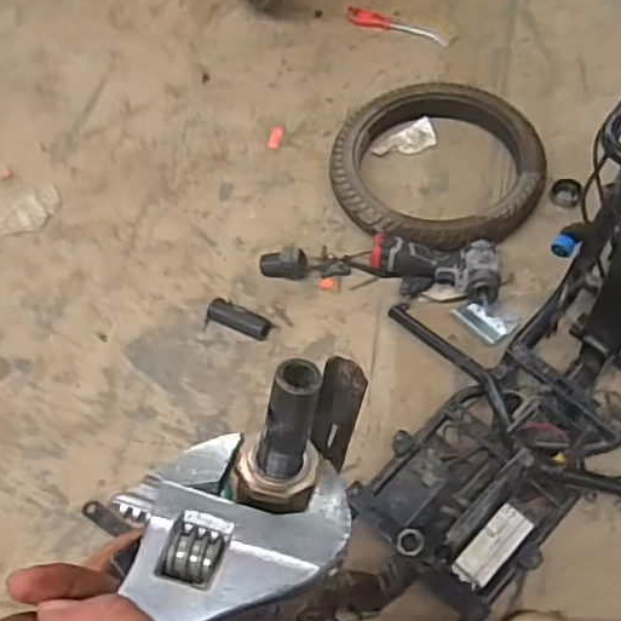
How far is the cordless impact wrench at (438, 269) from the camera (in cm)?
110.5
